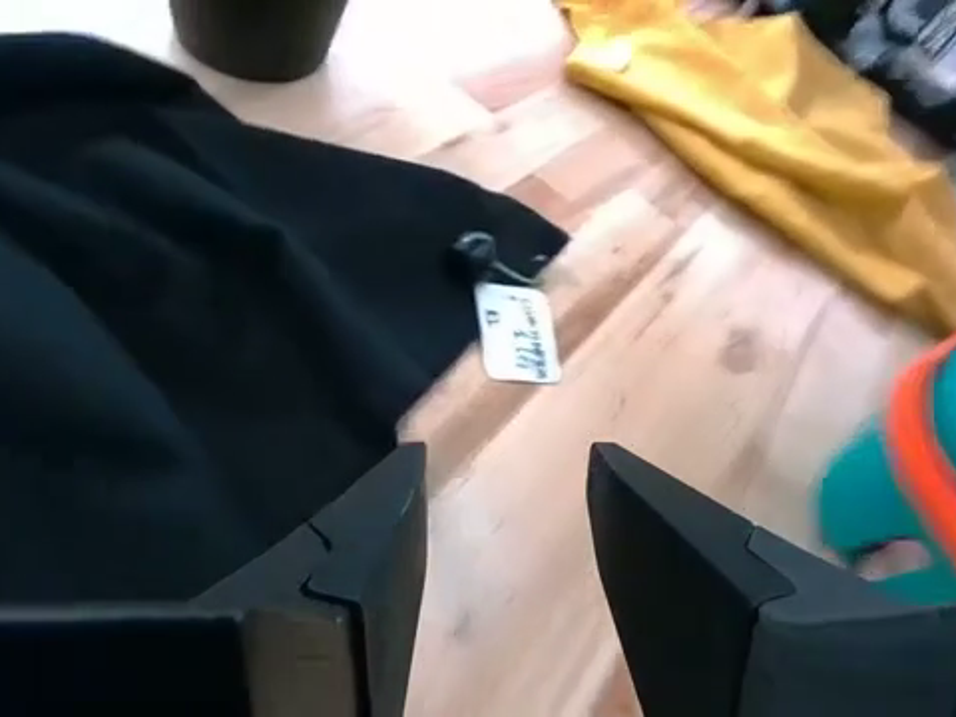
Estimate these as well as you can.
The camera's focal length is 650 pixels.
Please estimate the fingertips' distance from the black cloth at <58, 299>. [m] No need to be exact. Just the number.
0.17
